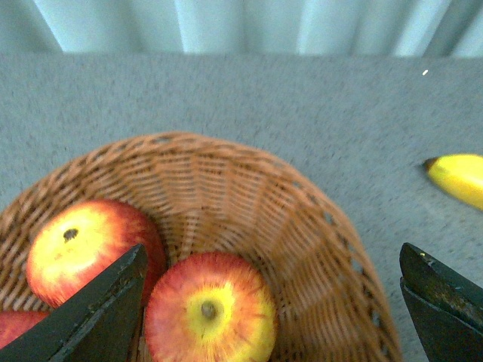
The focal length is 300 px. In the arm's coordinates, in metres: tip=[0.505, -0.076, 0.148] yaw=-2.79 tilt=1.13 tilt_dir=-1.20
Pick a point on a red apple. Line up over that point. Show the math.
Red apple: pixel (16, 323)
Spot straight below the gripper: (260, 295)
Offset right in the image ~ -0.113 m
Offset up in the image ~ -0.016 m
Image right, in the arm's axes = (cos(yaw), sin(yaw)) = (cos(-2.79), sin(-2.79)) = (-0.939, -0.344)
Image up, in the arm's axes = (-sin(yaw), cos(yaw)) = (0.344, -0.939)
Move = offset right * image right + offset up * image up = -0.113 * (-0.939, -0.344) + (-0.016) * (0.344, -0.939) = (0.101, 0.054) m
New position = tip + move = (0.505, -0.076) + (0.101, 0.054) = (0.606, -0.022) m
Length of the move = sqrt(0.101**2 + 0.054**2) = 0.115 m
Lined up to begin with (within 0.02 m)? 0.115 >= 0.02, so no
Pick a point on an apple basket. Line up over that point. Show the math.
Apple basket: pixel (215, 194)
Spot straight below the gripper: (260, 295)
Offset right in the image ~ -0.030 m
Offset up in the image ~ 0.081 m
Image right, in the arm's axes = (cos(yaw), sin(yaw)) = (cos(-2.79), sin(-2.79)) = (-0.939, -0.344)
Image up, in the arm's axes = (-sin(yaw), cos(yaw)) = (0.344, -0.939)
Move = offset right * image right + offset up * image up = -0.030 * (-0.939, -0.344) + 0.081 * (0.344, -0.939) = (0.056, -0.066) m
New position = tip + move = (0.505, -0.076) + (0.056, -0.066) = (0.561, -0.142) m
Length of the move = sqrt(0.056**2 + (-0.066)**2) = 0.087 m
Lined up to begin with (within 0.02 m)? 0.087 >= 0.02, so no
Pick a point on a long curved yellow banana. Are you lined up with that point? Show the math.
Long curved yellow banana: pixel (456, 173)
Spot straight below the gripper: (260, 295)
Offset right in the image ~ 0.161 m
Offset up in the image ~ 0.106 m
Image right, in the arm's axes = (cos(yaw), sin(yaw)) = (cos(-2.79), sin(-2.79)) = (-0.939, -0.344)
Image up, in the arm's axes = (-sin(yaw), cos(yaw)) = (0.344, -0.939)
Move = offset right * image right + offset up * image up = 0.161 * (-0.939, -0.344) + 0.106 * (0.344, -0.939) = (-0.115, -0.155) m
New position = tip + move = (0.505, -0.076) + (-0.115, -0.155) = (0.390, -0.231) m
Length of the move = sqrt((-0.115)**2 + (-0.155)**2) = 0.193 m
Lined up (within 0.02 m)? 0.193 >= 0.02, so no
